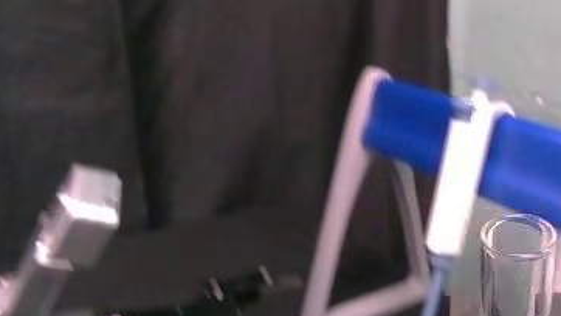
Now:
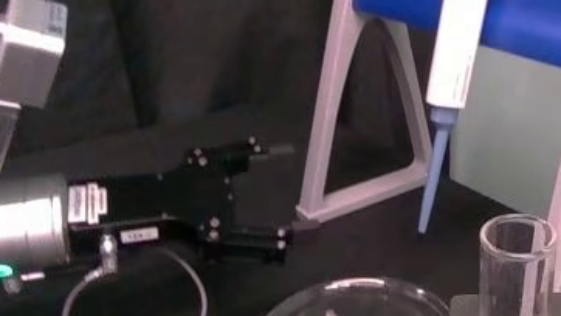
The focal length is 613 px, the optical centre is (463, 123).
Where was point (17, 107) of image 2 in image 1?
[70, 268]
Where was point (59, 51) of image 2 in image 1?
[113, 222]
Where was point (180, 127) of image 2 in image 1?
[189, 231]
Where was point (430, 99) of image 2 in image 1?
[429, 245]
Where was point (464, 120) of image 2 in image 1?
hidden
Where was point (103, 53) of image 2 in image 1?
[123, 161]
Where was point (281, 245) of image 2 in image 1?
out of view
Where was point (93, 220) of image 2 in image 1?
out of view
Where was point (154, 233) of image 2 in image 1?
out of view
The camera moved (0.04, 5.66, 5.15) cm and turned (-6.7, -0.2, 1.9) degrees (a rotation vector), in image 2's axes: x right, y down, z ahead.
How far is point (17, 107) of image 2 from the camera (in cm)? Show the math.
Same point in image 1: (70, 268)
Lens distortion: too large to triangulate
Estimated depth ~ 30.1 cm
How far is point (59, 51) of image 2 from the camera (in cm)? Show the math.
Same point in image 1: (113, 222)
Lens distortion: small
With the camera's turn undone = (113, 222) rotated by (6.7, 0.2, -1.9) degrees = (123, 161)
Disparity in y = 161 - 51 = 110 px
Pixels from centre = 161 - 123 = 38 px
Depth = (focal length * move down - pixels from centre * move ahead) / disparity = (613 * 5.66 - 38 * 5.15) / 110 = (3469.58 - 195.7) / 110 = 3273.88 / 110 = 29.8 cm
